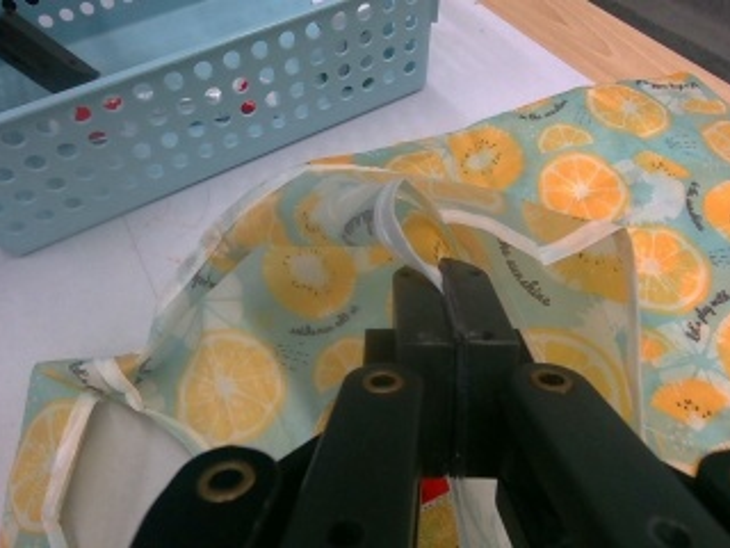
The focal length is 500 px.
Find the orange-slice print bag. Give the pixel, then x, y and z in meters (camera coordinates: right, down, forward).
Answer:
(708, 229), at (0.175, -0.023, 0.241)

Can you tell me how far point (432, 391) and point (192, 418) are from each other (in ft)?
0.52

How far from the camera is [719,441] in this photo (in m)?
0.19

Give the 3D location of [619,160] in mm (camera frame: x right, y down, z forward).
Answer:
(144, -64, 272)

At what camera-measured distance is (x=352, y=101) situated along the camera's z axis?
0.30 metres

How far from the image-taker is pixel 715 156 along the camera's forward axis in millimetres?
266

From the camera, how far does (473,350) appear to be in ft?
0.26

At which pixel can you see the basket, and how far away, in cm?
(192, 126), 26.4 cm

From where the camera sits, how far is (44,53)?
0.23 m

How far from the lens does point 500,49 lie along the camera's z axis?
347 mm

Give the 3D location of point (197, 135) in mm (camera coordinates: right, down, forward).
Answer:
(-89, -73, 268)

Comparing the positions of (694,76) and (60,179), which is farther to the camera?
(694,76)

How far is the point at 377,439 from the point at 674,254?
235 millimetres

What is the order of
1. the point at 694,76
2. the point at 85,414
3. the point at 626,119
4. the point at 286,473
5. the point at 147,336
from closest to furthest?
the point at 286,473
the point at 85,414
the point at 147,336
the point at 626,119
the point at 694,76

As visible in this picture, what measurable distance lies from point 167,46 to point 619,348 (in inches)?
14.42

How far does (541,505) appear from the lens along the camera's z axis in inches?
2.56

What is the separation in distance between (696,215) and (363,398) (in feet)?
0.83

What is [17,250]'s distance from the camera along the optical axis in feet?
0.89

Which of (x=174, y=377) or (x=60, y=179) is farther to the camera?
(x=60, y=179)
